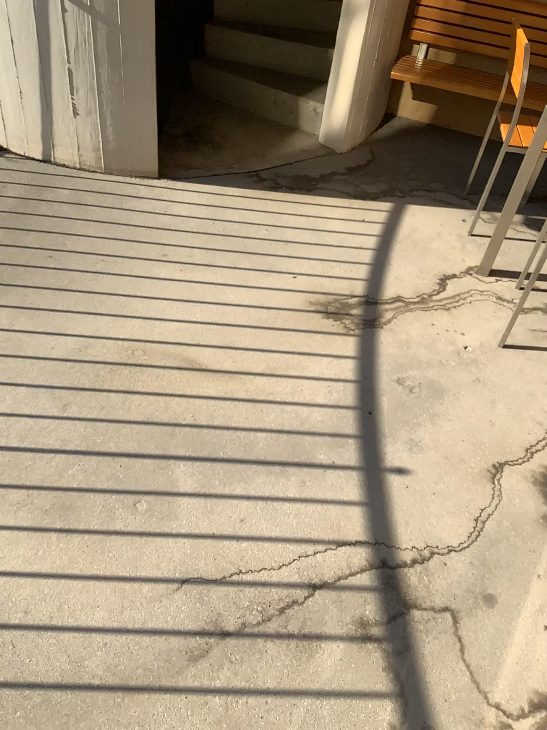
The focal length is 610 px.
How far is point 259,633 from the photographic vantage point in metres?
1.45

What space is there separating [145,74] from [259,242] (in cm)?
89

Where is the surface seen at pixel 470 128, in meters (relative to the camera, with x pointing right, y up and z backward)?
(1.24, 1.48, -3.86)

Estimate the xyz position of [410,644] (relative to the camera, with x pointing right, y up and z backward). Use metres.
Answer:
(0.33, -0.68, -1.47)

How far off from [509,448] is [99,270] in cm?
165

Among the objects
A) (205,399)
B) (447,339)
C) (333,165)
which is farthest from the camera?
(333,165)

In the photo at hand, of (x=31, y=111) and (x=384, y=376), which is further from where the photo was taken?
(x=31, y=111)

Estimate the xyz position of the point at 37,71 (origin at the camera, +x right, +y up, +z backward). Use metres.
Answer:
(-1.05, 1.29, -2.71)

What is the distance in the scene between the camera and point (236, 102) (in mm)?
3773

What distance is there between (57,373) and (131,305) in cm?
42

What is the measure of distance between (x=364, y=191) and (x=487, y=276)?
867mm

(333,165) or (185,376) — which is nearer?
(185,376)

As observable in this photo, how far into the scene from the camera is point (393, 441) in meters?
1.94

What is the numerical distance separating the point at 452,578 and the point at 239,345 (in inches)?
41.3

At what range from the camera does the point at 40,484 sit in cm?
168

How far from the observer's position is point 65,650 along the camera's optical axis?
137cm

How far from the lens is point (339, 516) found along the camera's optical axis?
5.63 feet

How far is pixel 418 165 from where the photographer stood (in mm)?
3506

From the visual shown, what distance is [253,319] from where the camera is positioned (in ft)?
7.59

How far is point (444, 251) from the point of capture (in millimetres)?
2840

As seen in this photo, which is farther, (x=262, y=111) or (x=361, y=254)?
(x=262, y=111)

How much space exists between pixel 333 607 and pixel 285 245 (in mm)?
1651

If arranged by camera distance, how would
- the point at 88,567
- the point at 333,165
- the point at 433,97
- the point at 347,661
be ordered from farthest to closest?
the point at 433,97
the point at 333,165
the point at 88,567
the point at 347,661
